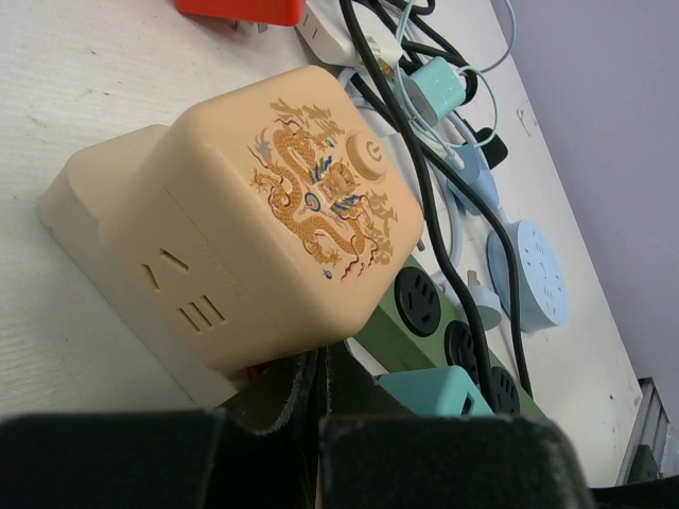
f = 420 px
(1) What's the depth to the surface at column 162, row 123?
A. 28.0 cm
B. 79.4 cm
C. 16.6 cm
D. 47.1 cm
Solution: C
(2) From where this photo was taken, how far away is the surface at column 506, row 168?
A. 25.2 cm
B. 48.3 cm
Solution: B
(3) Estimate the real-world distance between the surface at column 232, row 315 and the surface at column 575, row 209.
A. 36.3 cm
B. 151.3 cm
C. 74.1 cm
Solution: C
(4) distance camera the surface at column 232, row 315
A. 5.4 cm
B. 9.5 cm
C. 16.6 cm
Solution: B
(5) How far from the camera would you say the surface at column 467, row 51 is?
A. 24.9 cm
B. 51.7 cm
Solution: B
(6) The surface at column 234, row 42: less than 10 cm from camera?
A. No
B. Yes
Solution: A
